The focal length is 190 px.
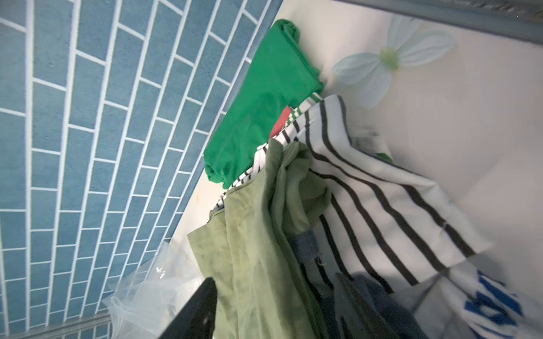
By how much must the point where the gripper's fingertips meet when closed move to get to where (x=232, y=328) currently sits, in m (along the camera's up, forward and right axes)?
(-0.109, 0.115, -0.045)

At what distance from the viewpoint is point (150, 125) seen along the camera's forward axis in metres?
0.407

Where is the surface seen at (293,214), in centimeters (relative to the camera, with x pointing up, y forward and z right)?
(-2.9, 14.4, 1.6)

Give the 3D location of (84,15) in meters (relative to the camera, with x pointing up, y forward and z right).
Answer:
(0.213, 0.275, -0.272)

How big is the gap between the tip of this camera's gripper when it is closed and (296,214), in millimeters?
56

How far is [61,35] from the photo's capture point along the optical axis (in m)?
0.276

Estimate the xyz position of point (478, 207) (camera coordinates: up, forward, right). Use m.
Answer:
(-0.023, 0.141, 0.153)

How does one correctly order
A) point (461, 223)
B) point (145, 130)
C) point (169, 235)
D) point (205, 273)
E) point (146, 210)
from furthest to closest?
point (169, 235) → point (146, 210) → point (145, 130) → point (205, 273) → point (461, 223)

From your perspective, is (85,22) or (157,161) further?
(157,161)

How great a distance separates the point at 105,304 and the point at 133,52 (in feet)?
2.872

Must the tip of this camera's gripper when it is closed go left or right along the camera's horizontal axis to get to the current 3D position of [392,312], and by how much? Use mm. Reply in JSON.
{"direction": "right", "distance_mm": 76}

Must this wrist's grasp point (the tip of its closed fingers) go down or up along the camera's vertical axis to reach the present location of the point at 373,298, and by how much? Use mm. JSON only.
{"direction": "down", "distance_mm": 27}

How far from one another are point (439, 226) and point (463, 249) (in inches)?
0.59

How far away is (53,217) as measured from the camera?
435 millimetres

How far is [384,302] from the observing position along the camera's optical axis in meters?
0.125

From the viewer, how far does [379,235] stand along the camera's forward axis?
14.1cm

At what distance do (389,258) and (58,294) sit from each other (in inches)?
36.18

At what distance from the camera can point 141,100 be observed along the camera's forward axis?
1.219ft

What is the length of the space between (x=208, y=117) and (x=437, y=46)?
1.358 ft

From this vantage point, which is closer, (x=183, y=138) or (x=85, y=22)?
(x=85, y=22)

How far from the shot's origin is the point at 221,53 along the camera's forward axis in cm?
38.4

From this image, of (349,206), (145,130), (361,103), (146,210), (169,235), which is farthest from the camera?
(169,235)

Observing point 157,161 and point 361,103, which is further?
point 157,161

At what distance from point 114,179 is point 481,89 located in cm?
61.7

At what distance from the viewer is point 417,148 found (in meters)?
0.174

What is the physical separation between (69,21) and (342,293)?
0.448 meters

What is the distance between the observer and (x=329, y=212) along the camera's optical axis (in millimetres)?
168
